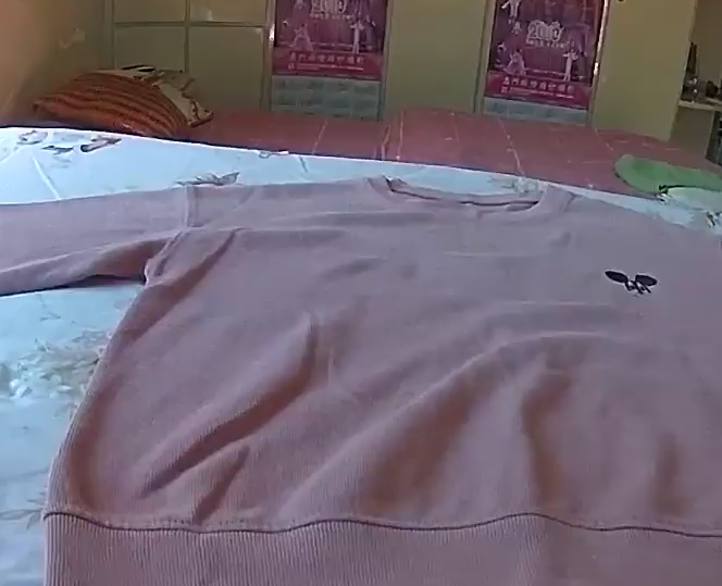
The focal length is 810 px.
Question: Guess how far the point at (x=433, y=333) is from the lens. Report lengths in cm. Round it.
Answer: 52 centimetres or so.

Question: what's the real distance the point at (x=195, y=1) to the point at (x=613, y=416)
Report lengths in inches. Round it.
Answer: Estimated: 100 inches.

